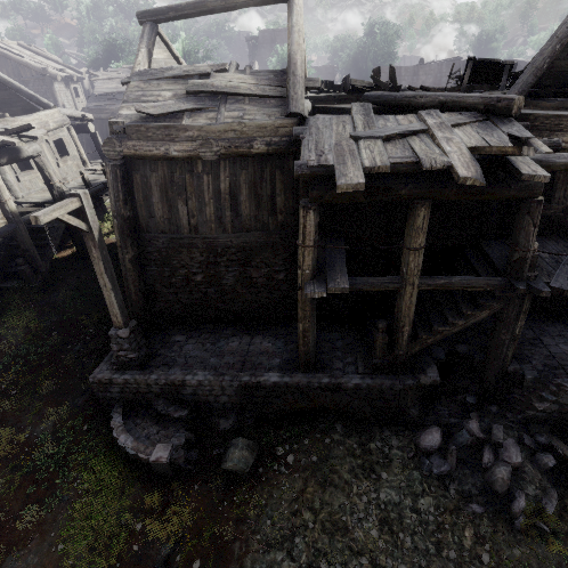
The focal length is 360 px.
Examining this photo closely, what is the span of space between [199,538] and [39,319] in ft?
29.8

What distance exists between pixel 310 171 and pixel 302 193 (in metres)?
2.57

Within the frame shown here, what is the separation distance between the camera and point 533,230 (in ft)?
23.8

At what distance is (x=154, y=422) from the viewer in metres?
9.74

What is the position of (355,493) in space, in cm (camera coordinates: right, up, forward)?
(161, -466, 836)

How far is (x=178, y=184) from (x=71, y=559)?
27.8 feet

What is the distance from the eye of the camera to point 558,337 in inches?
387

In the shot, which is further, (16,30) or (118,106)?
(16,30)

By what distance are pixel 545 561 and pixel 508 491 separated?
3.98 ft

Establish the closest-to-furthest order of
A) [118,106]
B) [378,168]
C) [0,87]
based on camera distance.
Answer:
[378,168]
[0,87]
[118,106]

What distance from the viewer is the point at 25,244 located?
13.3 metres

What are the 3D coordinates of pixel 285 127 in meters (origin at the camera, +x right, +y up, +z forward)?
(0.05, 3.83, 8.68)

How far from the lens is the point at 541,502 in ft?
25.2

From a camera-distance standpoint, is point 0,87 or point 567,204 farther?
point 0,87

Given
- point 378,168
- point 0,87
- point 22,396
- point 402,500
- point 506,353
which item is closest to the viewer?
point 378,168

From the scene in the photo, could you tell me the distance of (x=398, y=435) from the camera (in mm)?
9226

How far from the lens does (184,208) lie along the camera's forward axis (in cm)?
986

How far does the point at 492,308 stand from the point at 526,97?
267 inches

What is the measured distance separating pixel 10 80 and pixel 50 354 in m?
13.7

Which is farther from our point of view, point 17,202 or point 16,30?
point 16,30

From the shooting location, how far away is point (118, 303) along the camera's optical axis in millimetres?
9378

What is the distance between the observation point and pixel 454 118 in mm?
7871

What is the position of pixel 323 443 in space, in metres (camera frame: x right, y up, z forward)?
(1.00, -3.93, 9.26)
